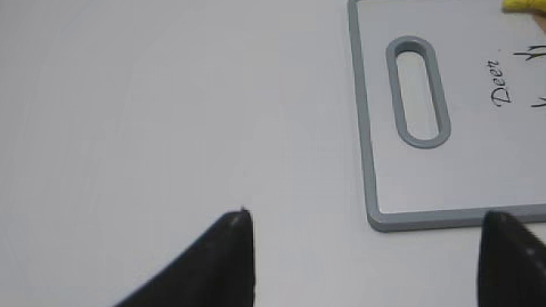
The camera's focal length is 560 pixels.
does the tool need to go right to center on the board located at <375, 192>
yes
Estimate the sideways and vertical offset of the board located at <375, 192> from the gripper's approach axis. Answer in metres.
right 0.010, down 0.117
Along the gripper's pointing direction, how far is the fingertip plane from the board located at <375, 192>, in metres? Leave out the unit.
0.237
